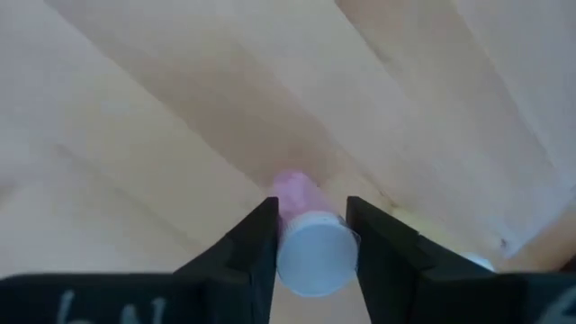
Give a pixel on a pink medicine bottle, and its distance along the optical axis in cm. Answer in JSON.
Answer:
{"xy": [306, 235], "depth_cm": 8.8}

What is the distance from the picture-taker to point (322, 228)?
0.088 m

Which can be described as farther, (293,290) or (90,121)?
(90,121)

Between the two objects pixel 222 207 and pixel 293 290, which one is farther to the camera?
pixel 222 207

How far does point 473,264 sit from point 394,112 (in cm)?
11.6

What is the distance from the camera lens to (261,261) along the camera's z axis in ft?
0.214

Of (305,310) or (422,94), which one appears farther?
(305,310)

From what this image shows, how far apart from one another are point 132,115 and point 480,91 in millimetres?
192

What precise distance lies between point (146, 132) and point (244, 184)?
0.056 metres

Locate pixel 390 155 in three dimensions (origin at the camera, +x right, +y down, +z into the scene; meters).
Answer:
(0.060, -0.003, 0.171)

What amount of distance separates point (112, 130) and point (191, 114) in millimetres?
38

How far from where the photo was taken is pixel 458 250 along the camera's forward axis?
0.199 m

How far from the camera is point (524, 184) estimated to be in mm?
194

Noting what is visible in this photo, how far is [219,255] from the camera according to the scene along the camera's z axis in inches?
2.50

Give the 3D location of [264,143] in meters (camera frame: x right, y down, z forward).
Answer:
(-0.012, -0.009, 0.157)

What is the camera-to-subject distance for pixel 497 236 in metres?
0.201

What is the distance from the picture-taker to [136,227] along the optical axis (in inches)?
6.16

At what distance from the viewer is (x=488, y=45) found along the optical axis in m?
0.164
